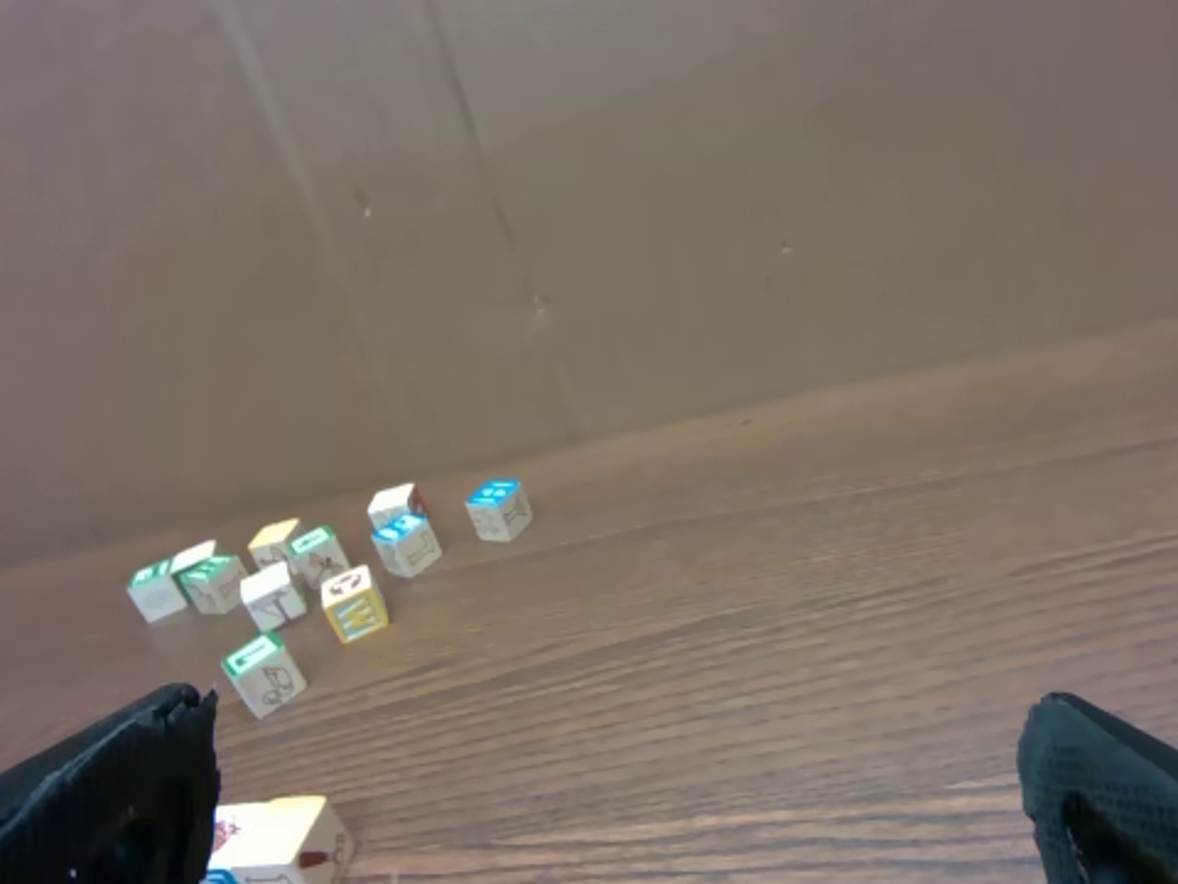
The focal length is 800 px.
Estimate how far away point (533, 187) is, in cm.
57.4
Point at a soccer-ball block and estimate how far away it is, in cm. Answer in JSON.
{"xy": [263, 674], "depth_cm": 43.5}
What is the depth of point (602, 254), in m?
0.590
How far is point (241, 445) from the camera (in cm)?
70.6
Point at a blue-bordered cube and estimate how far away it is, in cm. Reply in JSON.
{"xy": [406, 541], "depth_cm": 52.4}
